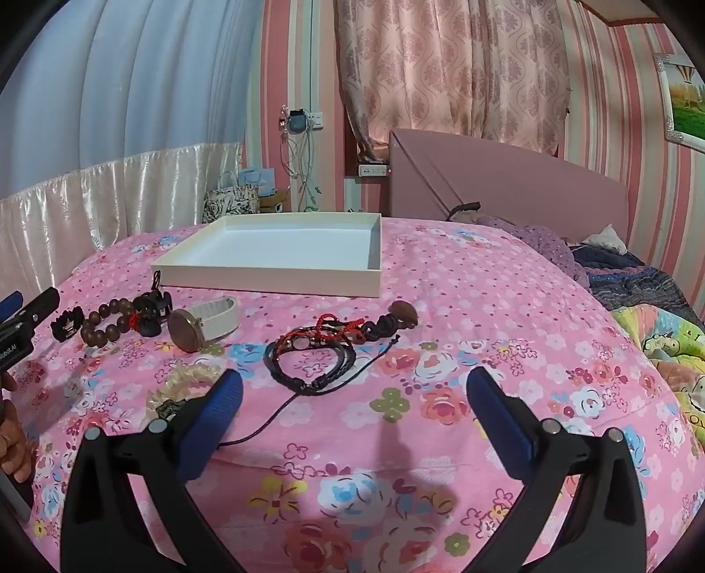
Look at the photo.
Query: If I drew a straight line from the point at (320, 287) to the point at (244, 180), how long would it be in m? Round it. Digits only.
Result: 1.2
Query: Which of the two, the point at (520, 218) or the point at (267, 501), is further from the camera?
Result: point at (520, 218)
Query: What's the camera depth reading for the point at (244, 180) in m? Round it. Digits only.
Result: 1.2
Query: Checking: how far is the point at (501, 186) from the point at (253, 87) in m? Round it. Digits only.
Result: 1.4
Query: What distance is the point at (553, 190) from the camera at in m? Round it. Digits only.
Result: 1.2
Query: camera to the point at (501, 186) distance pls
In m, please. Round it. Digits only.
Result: 1.2
